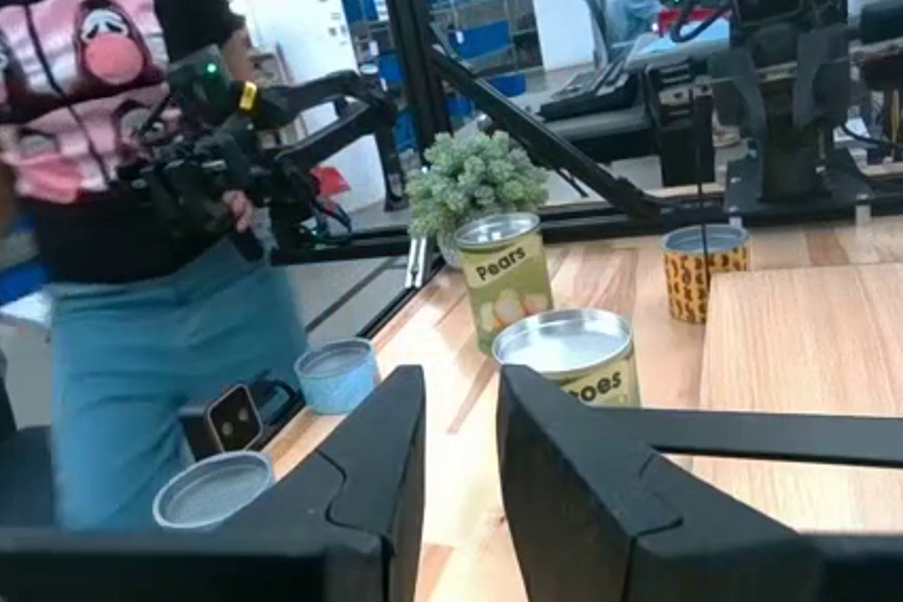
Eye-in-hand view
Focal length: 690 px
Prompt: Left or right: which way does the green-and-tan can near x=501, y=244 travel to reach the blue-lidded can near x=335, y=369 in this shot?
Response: left

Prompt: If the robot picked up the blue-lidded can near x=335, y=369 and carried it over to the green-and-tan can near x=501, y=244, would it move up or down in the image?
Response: up

